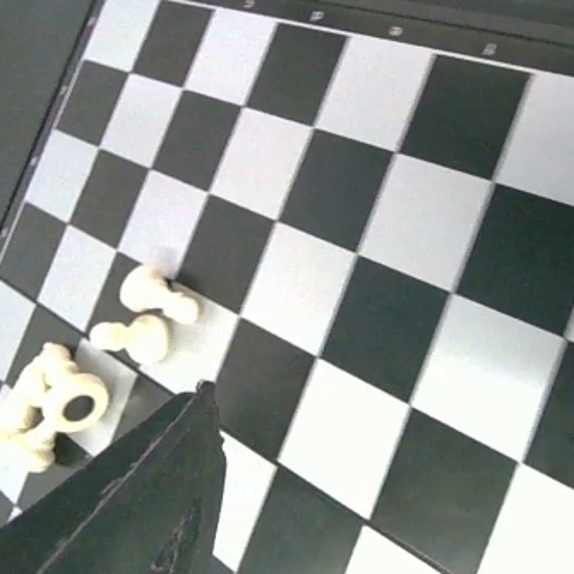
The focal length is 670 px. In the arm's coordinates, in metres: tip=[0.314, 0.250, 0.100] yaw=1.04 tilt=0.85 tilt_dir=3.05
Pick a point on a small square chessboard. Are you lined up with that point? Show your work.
Small square chessboard: pixel (439, 216)
Where the gripper would land if it went straight down: (537, 411)
Gap right in the picture ≈ -0.024 m
Gap up in the picture ≈ 0.051 m
Picture right, in the arm's axes = (cos(yaw), sin(yaw)) = (cos(1.04), sin(1.04)) = (0.506, 0.862)
Picture up, in the arm's axes = (-sin(yaw), cos(yaw)) = (-0.862, 0.506)
Move = gap right × picture right + gap up × picture up = -0.024 × (0.506, 0.862) + 0.051 × (-0.862, 0.506) = (-0.056, 0.005) m
Goal = tip + move = (0.314, 0.250) + (-0.056, 0.005) = (0.258, 0.255) m
Distance to move = √((-0.056)² + 0.005²) = 0.056 m
Lined up (within 0.02 m)? 0.056 ≥ 0.02, so no
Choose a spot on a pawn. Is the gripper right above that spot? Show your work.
Pawn: pixel (144, 336)
Where the gripper would land if it went straight down: (537, 411)
Gap right in the picture ≈ -0.122 m
Gap up in the picture ≈ 0.022 m
Picture right, in the arm's axes = (cos(yaw), sin(yaw)) = (cos(1.04), sin(1.04)) = (0.506, 0.862)
Picture up, in the arm's axes = (-sin(yaw), cos(yaw)) = (-0.862, 0.506)
Move = gap right × picture right + gap up × picture up = -0.122 × (0.506, 0.862) + 0.022 × (-0.862, 0.506) = (-0.081, -0.094) m
Goal = tip + move = (0.314, 0.250) + (-0.081, -0.094) = (0.233, 0.156) m
Distance to move = √((-0.081)² + (-0.094)²) = 0.124 m
Lined up (within 0.02 m)? 0.124 ≥ 0.02, so no
